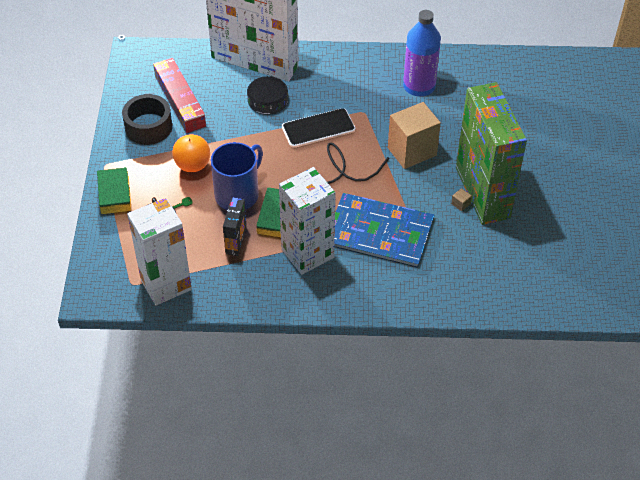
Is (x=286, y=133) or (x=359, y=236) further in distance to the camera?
(x=286, y=133)

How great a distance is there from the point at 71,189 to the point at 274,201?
1.171m

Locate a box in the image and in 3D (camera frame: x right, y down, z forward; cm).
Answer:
(490,152), at (30.9, -15.8, 210.9)

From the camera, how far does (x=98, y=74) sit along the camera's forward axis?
11.585ft

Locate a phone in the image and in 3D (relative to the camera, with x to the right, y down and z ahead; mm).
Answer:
[318,127], at (-3, -231, 2395)

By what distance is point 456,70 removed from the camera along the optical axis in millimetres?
2511

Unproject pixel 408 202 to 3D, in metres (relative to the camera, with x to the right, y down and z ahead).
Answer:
(0.174, -0.074, 2.285)

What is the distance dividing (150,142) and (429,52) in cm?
59.6

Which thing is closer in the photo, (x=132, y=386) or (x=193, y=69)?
(x=193, y=69)

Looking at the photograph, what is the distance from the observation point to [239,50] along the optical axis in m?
2.477

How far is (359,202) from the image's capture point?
2.269 meters

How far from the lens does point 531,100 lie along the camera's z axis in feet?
8.060

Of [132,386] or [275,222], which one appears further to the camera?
[132,386]

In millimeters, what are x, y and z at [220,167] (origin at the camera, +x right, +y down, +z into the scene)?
(-194, -141, 2274)

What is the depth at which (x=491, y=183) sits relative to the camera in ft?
7.068

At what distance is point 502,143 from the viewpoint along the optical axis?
6.811 feet

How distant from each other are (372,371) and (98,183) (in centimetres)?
94.5

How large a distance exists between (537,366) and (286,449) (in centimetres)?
66.3

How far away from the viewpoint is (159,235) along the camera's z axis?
199.0 cm
